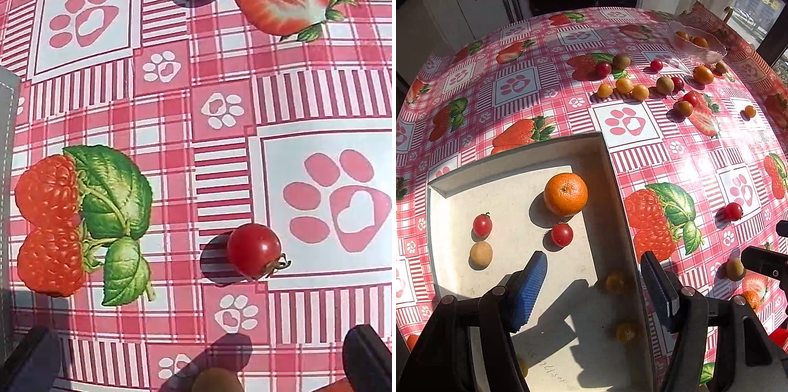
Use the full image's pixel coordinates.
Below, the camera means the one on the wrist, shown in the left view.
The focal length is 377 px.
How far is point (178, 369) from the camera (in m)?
0.17
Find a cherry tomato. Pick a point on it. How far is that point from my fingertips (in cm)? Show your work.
Where the fingertips would meet: pixel (203, 330), depth ≈ 12.9 cm
Cherry tomato: pixel (254, 251), depth ≈ 15.0 cm
Forward = object depth - fingertip depth = 15.0 - 12.9 = 2.1 cm
Right of the fingertips ≈ 2.1 cm
Down from the fingertips ≈ -2.6 cm
Total distance = √(forward² + right² + down²) = √(2.1² + 2.1² + (-2.6)²) = 3.9 cm
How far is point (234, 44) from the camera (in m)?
0.17
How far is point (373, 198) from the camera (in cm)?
15.4
